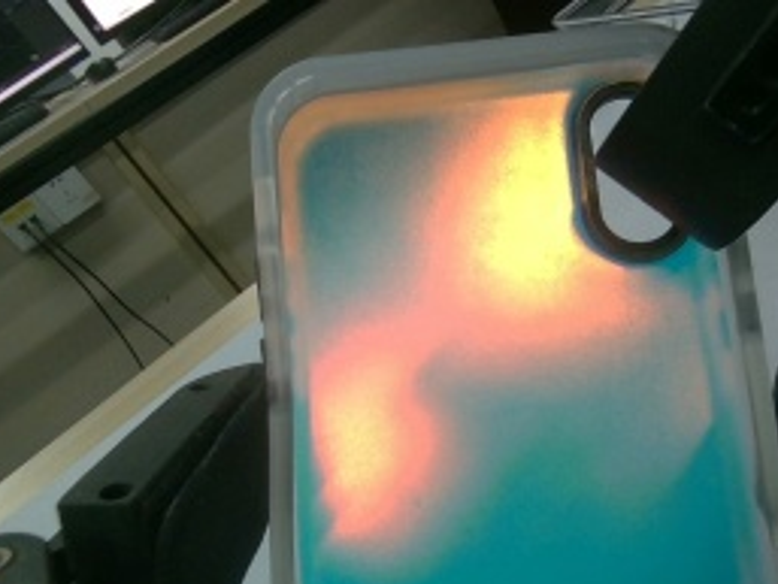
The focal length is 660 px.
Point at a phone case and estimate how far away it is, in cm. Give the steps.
Pixel: (519, 543)
Opposite edges: (270, 393), (742, 373)
Size in the image = √((742 - 270)² + (393 - 373)²) = 472 px
Physical size ≈ 6.2 cm
Distance = focal length × physical size / size in the image = 660 × 6.2 / 472 = 8.7 cm
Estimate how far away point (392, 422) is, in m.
0.09
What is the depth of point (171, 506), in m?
0.07
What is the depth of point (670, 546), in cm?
8.3
